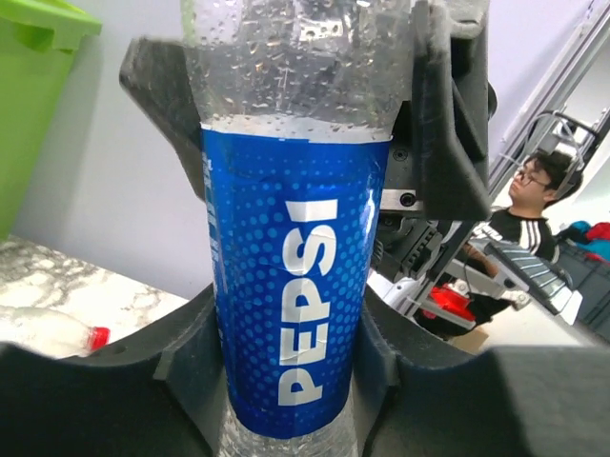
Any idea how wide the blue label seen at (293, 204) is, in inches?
Maybe 1.5in.
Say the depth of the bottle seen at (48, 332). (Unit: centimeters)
I'd say 45.2cm.
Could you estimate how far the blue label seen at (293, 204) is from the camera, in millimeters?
Approximately 78mm.
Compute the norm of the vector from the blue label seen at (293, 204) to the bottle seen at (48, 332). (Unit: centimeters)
Somewhere around 50.6cm.
